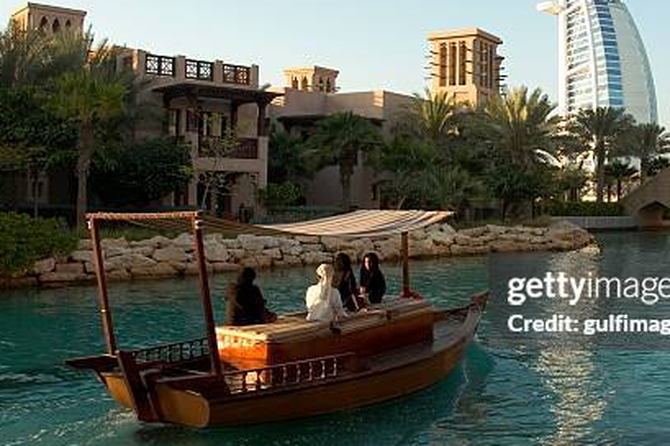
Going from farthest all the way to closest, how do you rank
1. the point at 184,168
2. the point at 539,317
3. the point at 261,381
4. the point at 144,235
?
1. the point at 184,168
2. the point at 144,235
3. the point at 539,317
4. the point at 261,381

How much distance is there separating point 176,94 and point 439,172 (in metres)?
12.9

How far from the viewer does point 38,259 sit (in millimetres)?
24615

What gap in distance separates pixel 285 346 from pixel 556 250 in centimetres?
3288

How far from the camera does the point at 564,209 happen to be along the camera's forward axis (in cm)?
5595

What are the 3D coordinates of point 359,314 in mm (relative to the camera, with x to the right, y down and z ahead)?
(347, 1266, 12459)

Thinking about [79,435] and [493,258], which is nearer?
[79,435]

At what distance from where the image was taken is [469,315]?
15542 millimetres

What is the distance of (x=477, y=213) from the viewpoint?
50562 mm

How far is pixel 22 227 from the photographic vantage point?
2413 cm

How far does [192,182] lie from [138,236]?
9.33 metres

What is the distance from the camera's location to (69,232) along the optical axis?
90.3ft

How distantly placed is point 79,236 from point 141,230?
3282 millimetres

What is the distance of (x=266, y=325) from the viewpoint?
11.4 m

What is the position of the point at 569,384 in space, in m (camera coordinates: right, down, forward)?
(3.62, 2.50, 13.62)

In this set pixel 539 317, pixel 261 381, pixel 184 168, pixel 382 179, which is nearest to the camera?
pixel 261 381

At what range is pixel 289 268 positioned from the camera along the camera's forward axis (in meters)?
31.2

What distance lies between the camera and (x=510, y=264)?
34.7 metres

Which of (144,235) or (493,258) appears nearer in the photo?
(144,235)

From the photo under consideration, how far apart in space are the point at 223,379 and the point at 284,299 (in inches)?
499

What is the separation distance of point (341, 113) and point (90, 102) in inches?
669

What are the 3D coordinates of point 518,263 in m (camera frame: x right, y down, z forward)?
(7.34, 1.61, 35.27)

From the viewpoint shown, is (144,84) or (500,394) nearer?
(500,394)
